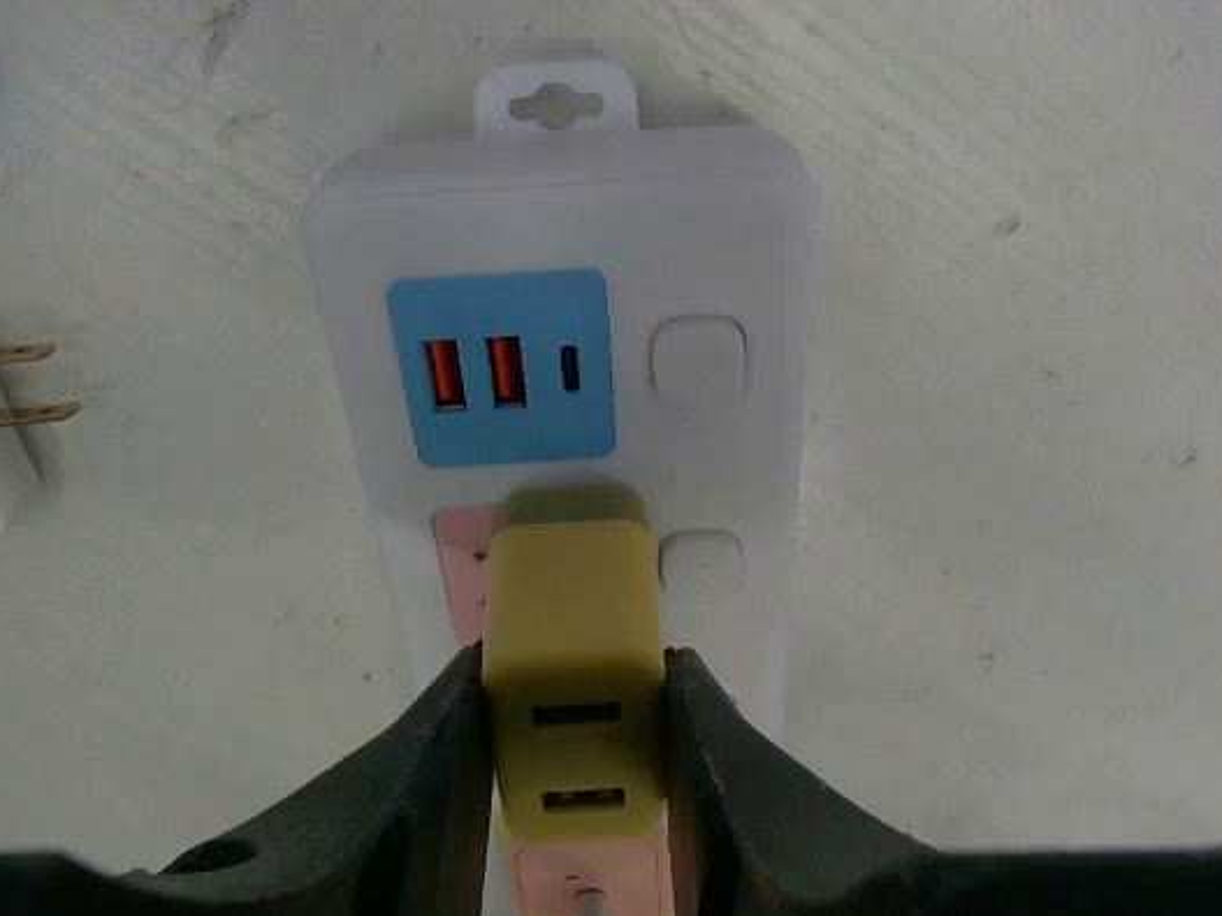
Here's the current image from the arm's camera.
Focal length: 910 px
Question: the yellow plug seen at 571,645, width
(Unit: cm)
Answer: Around 2.5 cm.

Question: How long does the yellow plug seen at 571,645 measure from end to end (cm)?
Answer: Around 5.6 cm.

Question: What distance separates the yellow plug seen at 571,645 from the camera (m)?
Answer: Around 0.129 m.

